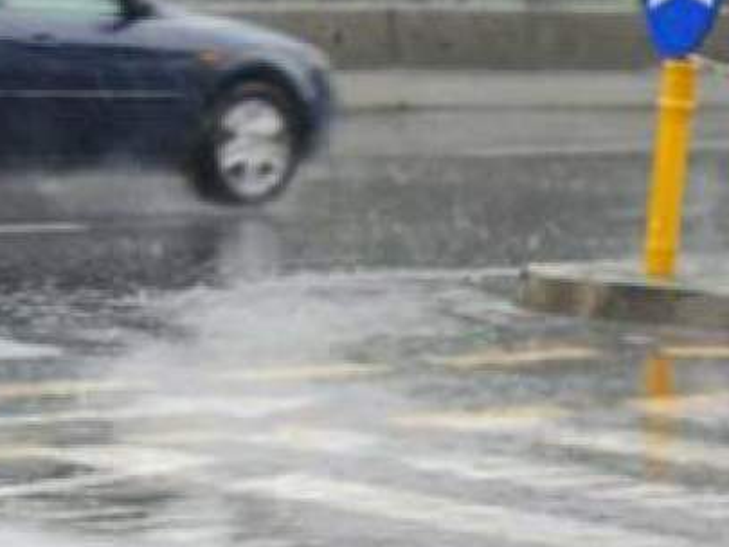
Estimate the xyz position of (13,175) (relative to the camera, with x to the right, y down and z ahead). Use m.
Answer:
(-1.60, -0.45, 21.81)

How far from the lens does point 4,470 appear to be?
12.7m

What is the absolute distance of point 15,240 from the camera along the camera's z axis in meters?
20.3

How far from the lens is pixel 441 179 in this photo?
25.0m

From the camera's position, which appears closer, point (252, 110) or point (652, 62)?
point (252, 110)

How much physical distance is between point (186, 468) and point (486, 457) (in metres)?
0.90

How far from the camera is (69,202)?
2255 centimetres

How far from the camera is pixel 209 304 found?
17.7 metres

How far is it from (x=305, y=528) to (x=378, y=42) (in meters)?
22.4

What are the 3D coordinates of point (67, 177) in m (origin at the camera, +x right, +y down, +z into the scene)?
(-1.37, -0.45, 22.13)

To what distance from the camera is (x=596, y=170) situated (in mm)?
25883

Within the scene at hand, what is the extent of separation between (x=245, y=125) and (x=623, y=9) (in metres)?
14.9

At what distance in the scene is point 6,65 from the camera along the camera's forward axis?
70.8 ft

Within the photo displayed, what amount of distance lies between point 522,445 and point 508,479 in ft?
2.57

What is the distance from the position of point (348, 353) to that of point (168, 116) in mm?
6292

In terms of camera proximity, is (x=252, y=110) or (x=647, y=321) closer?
(x=647, y=321)

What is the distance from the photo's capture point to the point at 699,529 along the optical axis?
1193cm

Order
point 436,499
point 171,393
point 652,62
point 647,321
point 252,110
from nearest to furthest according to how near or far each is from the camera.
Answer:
1. point 436,499
2. point 171,393
3. point 647,321
4. point 252,110
5. point 652,62

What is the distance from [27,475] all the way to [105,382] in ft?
7.82

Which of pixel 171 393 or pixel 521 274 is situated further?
pixel 521 274

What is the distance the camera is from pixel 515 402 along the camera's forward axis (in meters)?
14.7

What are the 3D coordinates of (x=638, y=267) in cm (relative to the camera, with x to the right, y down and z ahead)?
(104, -2, 1836)

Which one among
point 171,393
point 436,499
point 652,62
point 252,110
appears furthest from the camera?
point 652,62
